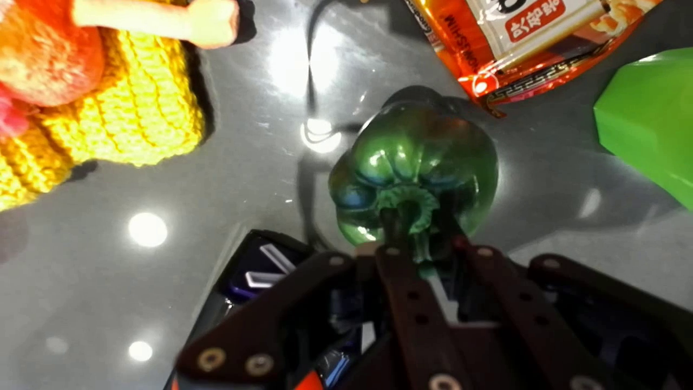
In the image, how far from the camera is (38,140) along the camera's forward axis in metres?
0.239

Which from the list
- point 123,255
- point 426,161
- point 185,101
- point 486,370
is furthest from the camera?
point 123,255

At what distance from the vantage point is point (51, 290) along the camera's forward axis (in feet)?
1.070

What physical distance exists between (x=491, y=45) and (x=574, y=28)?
0.041 meters

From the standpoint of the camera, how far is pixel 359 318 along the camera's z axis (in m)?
0.123

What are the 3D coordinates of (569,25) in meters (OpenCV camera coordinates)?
(0.114, -0.087, 0.204)

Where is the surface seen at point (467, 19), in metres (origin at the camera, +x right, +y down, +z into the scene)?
(0.063, -0.091, 0.205)

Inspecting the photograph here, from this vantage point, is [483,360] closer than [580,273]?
Yes

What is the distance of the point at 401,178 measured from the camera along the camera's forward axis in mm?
167

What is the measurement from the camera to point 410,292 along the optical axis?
9.8 cm

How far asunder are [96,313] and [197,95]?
0.211 meters

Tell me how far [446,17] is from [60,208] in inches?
11.78

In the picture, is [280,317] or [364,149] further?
[364,149]

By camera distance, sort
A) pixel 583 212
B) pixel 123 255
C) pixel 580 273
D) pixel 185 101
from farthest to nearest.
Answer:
pixel 123 255
pixel 583 212
pixel 185 101
pixel 580 273

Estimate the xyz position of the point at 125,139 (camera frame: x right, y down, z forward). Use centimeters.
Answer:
(-13.7, -3.5, 24.7)

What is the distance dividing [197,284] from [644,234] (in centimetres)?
32.9

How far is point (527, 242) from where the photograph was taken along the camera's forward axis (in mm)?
282

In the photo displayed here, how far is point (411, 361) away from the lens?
0.074 metres

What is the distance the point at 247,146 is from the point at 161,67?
70mm

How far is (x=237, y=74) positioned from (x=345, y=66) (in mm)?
70

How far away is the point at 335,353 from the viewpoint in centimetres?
23.7

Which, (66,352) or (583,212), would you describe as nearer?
(583,212)

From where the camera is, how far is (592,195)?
267 millimetres
